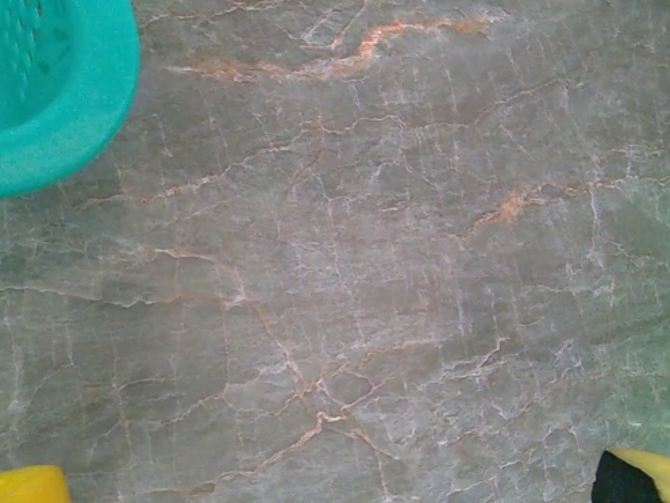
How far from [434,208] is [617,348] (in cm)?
14.6

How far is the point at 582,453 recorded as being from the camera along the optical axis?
295 mm

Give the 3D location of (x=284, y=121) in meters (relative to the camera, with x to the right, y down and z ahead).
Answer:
(-0.023, -0.060, 0.247)

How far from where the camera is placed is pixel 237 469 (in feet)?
0.727

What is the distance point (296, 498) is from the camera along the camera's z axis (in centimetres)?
23.0

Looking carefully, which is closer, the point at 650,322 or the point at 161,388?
the point at 161,388

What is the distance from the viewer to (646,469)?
79 mm

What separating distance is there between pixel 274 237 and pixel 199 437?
0.301 ft

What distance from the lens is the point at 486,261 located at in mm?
282

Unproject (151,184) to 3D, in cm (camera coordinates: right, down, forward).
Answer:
(-7.6, -2.8, 22.1)

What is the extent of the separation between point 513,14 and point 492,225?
12.2 centimetres

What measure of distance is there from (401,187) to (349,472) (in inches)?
5.47

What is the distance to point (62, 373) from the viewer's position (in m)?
0.200

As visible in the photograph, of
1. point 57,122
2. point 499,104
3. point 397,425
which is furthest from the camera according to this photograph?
point 499,104

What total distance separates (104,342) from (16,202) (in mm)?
63

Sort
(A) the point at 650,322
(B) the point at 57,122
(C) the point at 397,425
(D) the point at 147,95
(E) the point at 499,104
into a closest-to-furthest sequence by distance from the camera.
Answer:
(B) the point at 57,122, (D) the point at 147,95, (C) the point at 397,425, (E) the point at 499,104, (A) the point at 650,322

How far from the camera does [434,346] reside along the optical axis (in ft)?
0.869

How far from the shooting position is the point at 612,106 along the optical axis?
330 mm

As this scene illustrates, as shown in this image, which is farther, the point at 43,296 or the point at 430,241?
the point at 430,241

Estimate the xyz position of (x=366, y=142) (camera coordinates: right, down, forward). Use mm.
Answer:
(15, -53, 262)

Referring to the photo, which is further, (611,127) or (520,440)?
(611,127)

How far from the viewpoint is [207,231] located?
0.228m

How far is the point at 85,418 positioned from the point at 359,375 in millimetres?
119
